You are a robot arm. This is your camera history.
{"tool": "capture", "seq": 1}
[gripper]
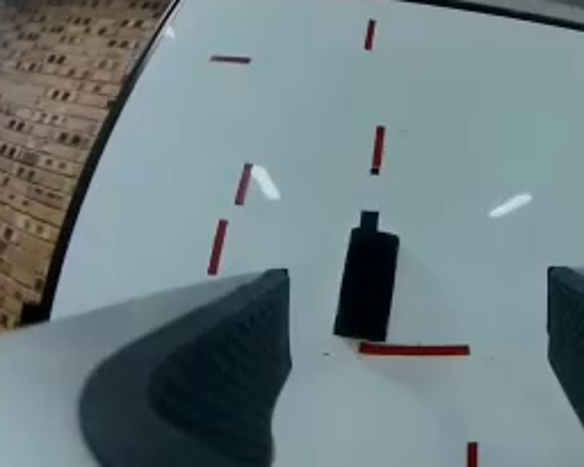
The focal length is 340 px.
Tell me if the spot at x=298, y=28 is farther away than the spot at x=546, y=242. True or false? true
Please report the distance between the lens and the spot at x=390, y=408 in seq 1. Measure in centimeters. 35.7
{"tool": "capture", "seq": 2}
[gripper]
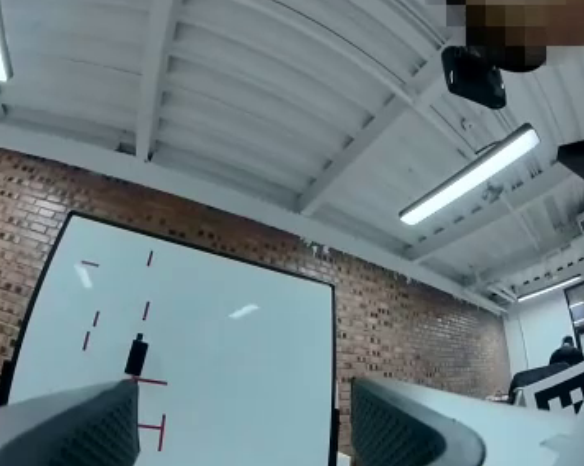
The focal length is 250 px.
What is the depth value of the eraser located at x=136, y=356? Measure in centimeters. 62.0
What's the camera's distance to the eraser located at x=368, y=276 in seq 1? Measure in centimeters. 35.8
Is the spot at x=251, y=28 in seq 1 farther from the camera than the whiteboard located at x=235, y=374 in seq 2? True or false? false
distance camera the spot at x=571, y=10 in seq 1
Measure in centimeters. 109.7
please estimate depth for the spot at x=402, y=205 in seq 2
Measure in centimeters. 262.3
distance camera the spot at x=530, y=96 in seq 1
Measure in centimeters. 37.6
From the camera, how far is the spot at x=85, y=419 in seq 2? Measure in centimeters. 5.3
